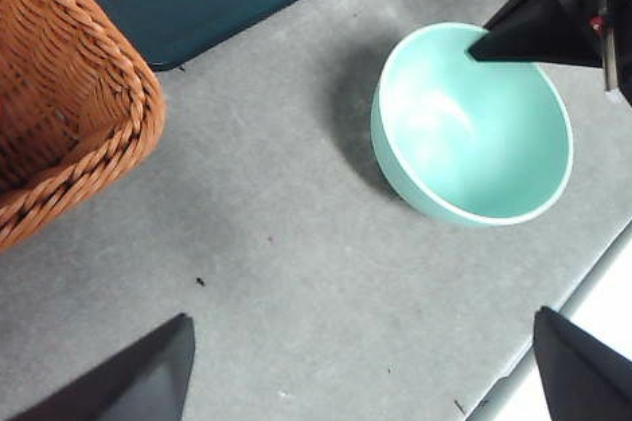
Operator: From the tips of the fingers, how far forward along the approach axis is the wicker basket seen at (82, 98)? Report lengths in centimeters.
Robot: 18.6 cm.
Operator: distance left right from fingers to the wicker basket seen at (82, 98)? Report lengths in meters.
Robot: 0.138 m left.
